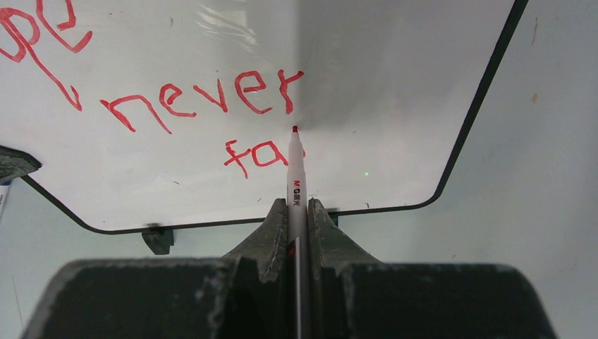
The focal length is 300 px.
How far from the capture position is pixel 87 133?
0.183 m

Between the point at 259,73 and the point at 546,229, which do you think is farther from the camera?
the point at 546,229

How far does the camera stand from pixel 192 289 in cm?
3.2

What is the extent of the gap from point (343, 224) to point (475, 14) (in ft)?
0.628

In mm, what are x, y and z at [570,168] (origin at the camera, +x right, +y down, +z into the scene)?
(244, -3, 272)

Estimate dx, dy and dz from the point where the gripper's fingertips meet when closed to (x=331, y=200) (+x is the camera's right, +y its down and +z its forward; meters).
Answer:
(0.025, 0.007, 0.100)

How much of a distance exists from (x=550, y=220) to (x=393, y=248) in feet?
0.477

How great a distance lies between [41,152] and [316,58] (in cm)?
18.5

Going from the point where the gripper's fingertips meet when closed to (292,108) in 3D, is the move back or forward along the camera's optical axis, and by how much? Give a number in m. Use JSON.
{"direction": "forward", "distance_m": 0.028}

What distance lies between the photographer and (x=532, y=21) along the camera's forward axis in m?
0.266

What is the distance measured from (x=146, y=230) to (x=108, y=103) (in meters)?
0.138

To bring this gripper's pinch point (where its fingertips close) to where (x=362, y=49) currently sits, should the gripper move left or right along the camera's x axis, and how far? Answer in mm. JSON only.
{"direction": "right", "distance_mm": 31}

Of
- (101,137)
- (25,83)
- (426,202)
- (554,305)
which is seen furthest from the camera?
(554,305)

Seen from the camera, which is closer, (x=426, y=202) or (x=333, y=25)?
(x=333, y=25)

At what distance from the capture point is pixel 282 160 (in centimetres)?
21.2

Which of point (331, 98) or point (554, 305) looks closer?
point (331, 98)

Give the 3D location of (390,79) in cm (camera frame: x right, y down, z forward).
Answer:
(4.8, -5.0, 16.5)

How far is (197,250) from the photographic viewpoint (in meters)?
0.286

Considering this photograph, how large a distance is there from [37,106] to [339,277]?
0.681 feet

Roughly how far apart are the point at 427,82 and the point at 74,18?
0.575 feet

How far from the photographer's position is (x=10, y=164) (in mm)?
189

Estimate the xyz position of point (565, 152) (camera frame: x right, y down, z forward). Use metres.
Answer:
(0.239, -0.017, 0.272)

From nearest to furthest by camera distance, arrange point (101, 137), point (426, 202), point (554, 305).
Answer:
point (101, 137) → point (426, 202) → point (554, 305)

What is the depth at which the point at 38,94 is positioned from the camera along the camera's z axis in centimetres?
16.2

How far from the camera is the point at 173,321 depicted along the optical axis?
0.030 meters

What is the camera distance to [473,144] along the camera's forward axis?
0.274 metres

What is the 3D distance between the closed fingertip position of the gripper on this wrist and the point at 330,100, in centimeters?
6.5
